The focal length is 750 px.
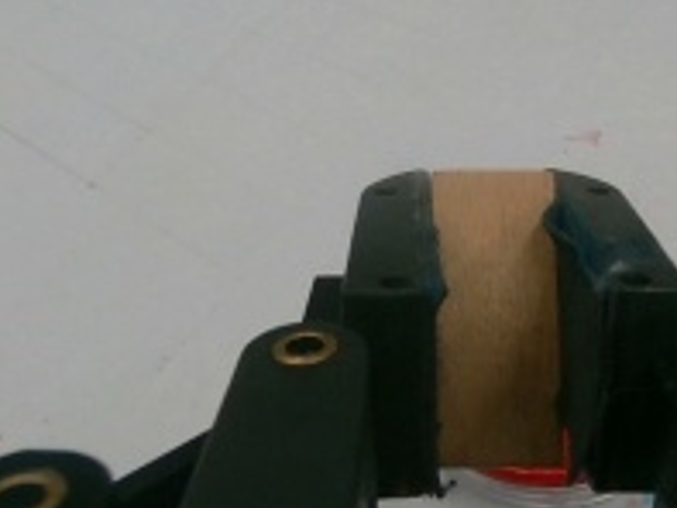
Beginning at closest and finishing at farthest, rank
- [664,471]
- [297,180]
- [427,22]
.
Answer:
[664,471], [297,180], [427,22]

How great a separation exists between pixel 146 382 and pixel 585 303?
0.585 ft

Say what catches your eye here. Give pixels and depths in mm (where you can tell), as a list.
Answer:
- red dish (520, 478)
- flat brown block (496, 314): 96 mm

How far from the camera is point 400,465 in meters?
0.08

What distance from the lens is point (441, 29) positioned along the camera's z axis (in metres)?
0.29

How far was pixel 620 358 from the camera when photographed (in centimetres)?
7.8

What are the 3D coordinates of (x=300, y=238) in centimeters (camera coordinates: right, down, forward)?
(-1.1, -0.5, 25.1)

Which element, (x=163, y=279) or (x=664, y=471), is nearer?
(x=664, y=471)

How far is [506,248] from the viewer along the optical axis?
0.316 feet

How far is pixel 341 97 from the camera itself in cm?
28.1

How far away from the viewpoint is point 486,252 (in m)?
0.10

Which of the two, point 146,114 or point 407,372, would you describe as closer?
point 407,372

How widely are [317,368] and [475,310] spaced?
3.0 cm

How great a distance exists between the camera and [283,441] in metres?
0.07

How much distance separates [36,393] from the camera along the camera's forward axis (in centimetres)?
24.6

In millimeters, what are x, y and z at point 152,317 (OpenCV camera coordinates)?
(-58, 21, 249)

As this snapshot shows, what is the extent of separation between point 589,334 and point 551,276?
15mm

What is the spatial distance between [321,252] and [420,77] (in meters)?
0.08
